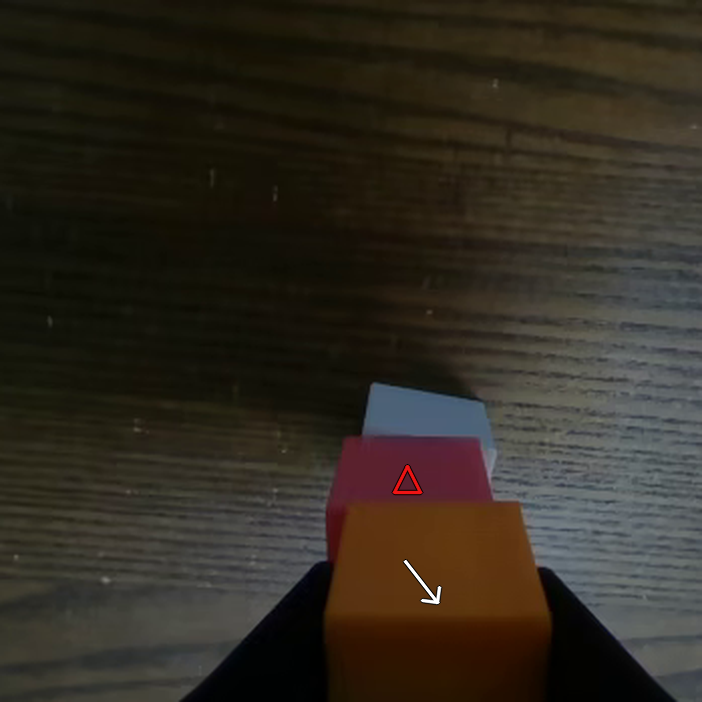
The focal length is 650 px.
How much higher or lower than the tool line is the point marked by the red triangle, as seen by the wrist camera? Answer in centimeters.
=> 0.8 cm up
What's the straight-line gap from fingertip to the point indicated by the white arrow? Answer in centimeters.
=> about 2.1 cm
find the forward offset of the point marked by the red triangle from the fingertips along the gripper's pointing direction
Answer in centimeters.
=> about 1.9 cm
